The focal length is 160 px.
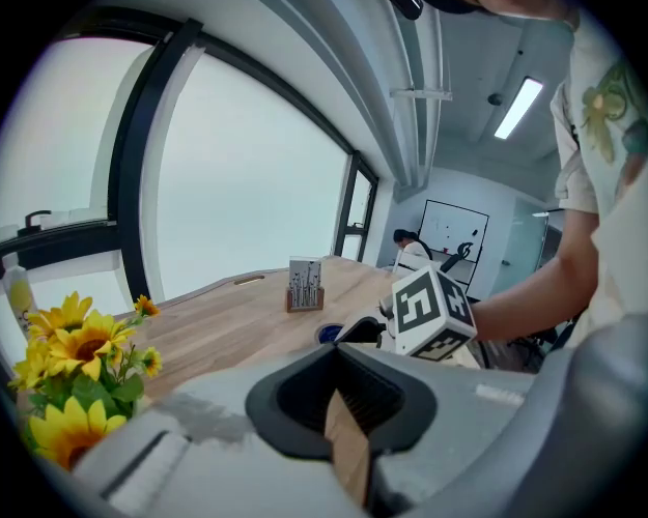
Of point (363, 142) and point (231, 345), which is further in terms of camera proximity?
point (363, 142)

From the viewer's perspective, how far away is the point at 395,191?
7.011 feet

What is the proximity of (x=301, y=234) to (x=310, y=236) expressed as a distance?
0.394ft

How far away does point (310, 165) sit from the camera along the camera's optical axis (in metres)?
1.069

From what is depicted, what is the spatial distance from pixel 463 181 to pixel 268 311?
10.565 ft

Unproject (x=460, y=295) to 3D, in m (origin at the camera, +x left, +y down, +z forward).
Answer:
(-0.146, 0.039, 0.132)

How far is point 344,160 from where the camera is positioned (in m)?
1.381

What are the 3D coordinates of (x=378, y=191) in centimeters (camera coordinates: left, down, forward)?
(-77.3, -96.7, 204.1)

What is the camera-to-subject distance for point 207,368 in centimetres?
19.3

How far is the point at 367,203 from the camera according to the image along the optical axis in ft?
6.750

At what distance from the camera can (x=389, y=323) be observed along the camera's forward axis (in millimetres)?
182

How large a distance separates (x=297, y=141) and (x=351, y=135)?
529 millimetres

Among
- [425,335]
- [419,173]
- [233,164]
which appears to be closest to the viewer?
[425,335]

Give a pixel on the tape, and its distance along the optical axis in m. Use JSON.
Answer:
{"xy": [329, 333], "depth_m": 0.295}

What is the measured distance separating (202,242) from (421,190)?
2.987m

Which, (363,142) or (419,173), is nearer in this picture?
(363,142)

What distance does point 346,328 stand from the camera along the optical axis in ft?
0.787

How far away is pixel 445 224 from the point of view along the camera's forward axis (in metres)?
2.053
